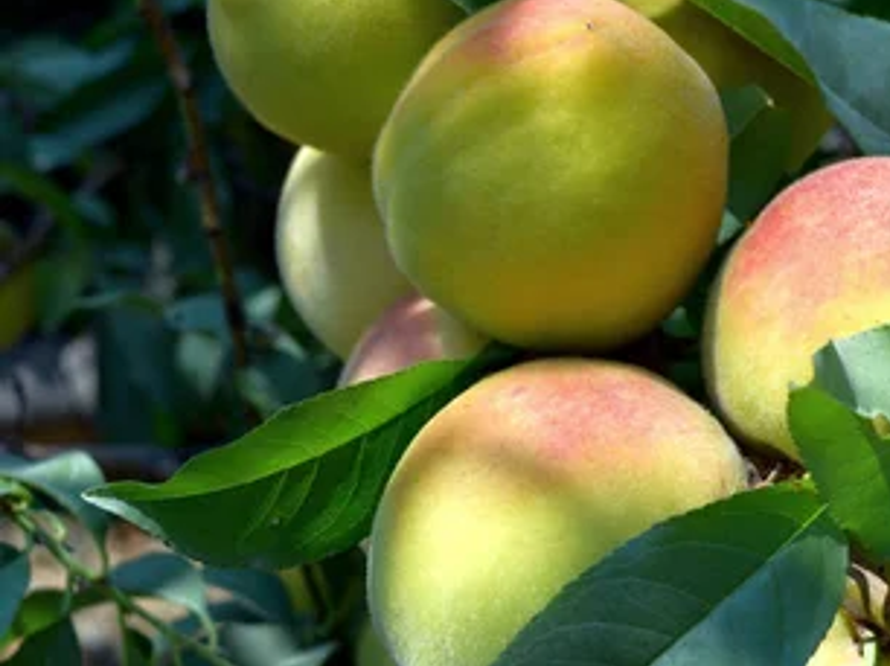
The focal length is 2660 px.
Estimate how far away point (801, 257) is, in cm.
45.7
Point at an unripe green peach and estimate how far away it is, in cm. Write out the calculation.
Position in the image: (527, 507)
Endpoints: (379, 629), (673, 388)
Span in pixels = √((673 - 379)² + (629 - 388)²) = 380 px
Physical span ≈ 6.3 cm
Distance from the camera = focal length · physical span / span in pixels = 2660 · 6.3 / 380 = 44.1 cm
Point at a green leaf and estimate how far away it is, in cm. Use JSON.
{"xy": [865, 71], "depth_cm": 51.4}
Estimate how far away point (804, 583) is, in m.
0.410
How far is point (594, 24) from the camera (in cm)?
47.1
